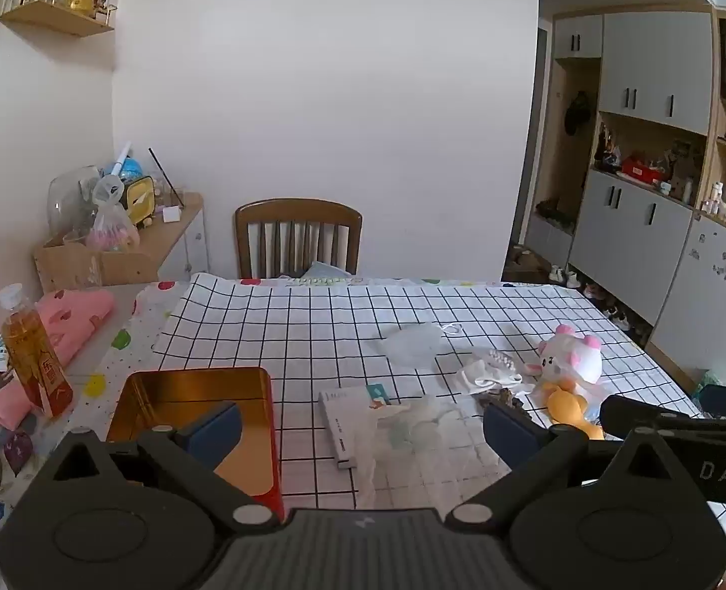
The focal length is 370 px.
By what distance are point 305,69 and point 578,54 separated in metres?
2.461

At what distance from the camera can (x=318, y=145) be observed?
4.178ft

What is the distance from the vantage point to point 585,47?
2071mm

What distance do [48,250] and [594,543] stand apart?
984mm

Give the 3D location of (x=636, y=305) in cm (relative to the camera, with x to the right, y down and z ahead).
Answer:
(182.1, 4.5, 201.7)

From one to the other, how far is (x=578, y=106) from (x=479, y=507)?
359.6 centimetres

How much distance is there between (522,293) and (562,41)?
115.43 inches

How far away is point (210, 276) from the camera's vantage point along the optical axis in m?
0.711

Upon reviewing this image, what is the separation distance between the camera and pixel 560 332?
54.3 centimetres

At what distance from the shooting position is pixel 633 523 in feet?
0.142

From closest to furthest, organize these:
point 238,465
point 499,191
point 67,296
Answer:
point 238,465, point 67,296, point 499,191

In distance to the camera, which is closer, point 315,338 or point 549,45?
point 315,338

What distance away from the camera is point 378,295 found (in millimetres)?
744

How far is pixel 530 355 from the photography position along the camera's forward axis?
59.8 centimetres

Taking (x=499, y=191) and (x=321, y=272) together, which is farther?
(x=499, y=191)

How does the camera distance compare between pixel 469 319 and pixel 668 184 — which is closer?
pixel 469 319

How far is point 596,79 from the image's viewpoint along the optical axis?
2328mm

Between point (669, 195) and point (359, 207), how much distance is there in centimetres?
198.5

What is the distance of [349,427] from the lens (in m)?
0.410

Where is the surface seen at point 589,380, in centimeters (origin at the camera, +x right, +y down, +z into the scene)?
(33.1, 12.0, 46.5)

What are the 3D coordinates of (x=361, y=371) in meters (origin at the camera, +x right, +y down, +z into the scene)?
(-0.003, 0.111, 0.540)

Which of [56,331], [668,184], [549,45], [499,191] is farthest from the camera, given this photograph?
[549,45]

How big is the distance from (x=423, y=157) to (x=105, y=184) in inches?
43.53
